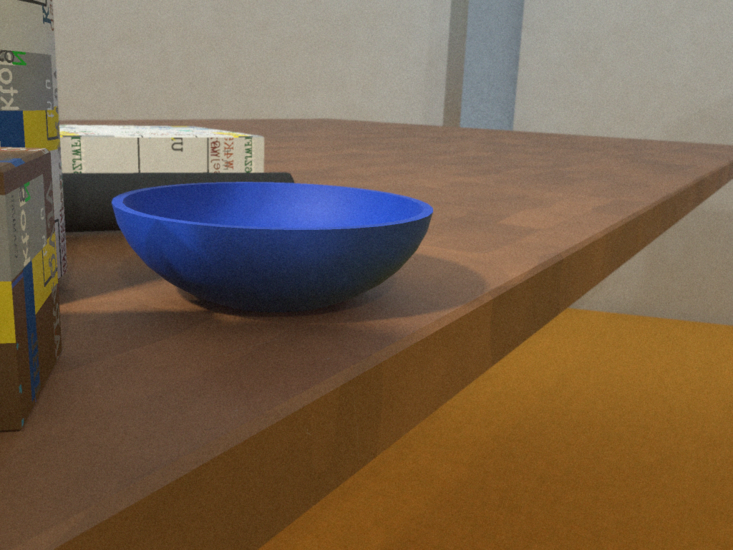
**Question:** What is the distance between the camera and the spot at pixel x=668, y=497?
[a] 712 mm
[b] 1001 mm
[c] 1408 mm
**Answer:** [c]

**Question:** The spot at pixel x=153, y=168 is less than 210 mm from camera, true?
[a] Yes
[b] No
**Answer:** [b]

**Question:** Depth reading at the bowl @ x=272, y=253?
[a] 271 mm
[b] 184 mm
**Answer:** [b]

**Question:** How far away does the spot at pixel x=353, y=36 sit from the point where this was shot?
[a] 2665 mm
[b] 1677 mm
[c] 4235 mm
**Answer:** [a]

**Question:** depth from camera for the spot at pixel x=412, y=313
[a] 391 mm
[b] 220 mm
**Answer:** [b]

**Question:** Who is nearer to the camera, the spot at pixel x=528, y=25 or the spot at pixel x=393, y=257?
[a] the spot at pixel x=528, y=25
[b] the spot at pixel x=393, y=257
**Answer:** [b]

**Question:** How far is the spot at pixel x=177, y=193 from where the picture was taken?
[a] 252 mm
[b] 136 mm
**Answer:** [a]

